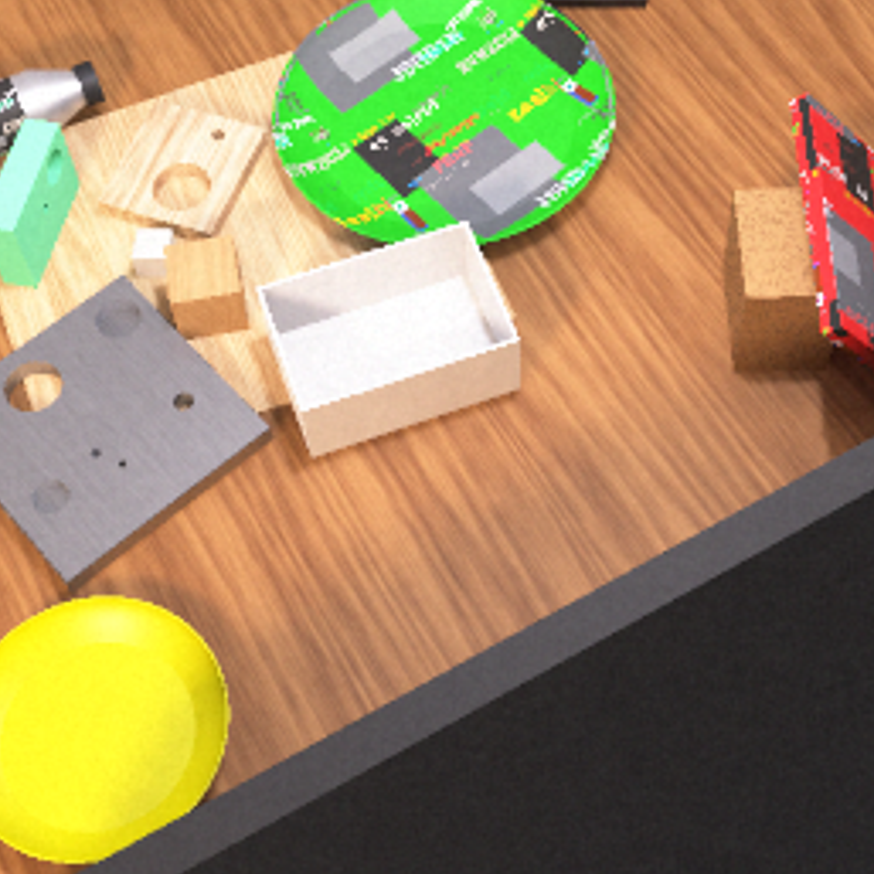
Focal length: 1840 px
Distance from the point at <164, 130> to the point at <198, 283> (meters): 0.154 m
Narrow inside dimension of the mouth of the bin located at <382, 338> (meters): 0.090 m
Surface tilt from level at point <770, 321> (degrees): 90°
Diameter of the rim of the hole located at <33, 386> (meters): 0.037 m
